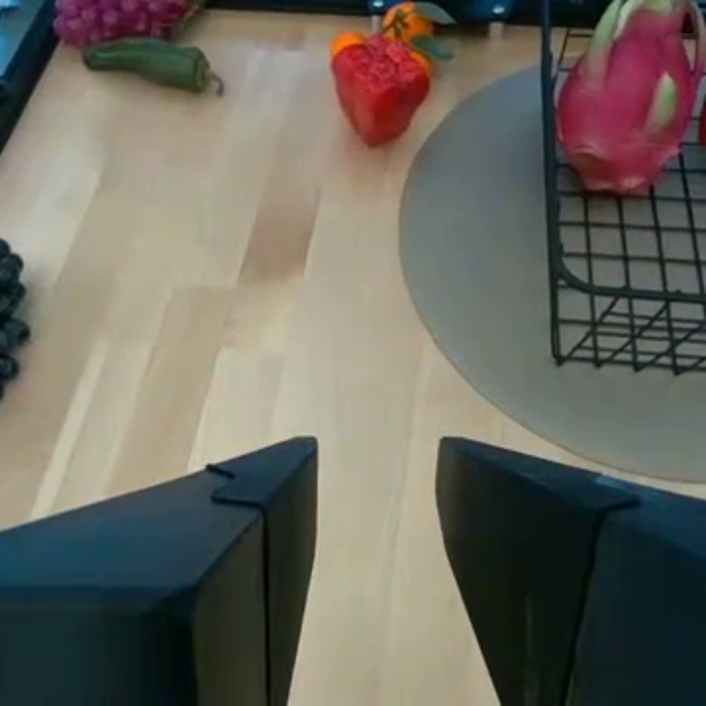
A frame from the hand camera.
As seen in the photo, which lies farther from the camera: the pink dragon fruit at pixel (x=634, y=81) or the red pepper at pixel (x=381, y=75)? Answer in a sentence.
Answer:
Given the pink dragon fruit at pixel (x=634, y=81) and the red pepper at pixel (x=381, y=75), the farther one from the lens is the red pepper.
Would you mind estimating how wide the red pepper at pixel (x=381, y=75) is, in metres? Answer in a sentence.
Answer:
Width-wise, the red pepper at pixel (x=381, y=75) comes in at 0.067 m.
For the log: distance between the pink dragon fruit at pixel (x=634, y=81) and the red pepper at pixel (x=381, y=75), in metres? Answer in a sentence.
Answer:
A string stretched from the pink dragon fruit at pixel (x=634, y=81) to the red pepper at pixel (x=381, y=75) would measure 0.174 m.
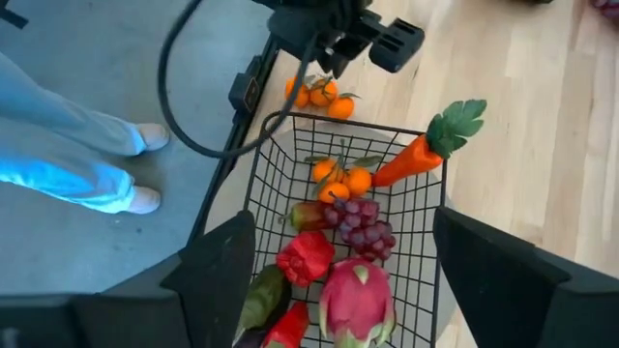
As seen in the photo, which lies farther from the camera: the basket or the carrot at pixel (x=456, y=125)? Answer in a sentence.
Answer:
Given the basket and the carrot at pixel (x=456, y=125), the farther one from the lens is the basket.
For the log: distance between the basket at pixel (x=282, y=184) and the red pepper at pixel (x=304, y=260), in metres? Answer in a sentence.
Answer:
A string stretched from the basket at pixel (x=282, y=184) to the red pepper at pixel (x=304, y=260) would measure 0.139 m.
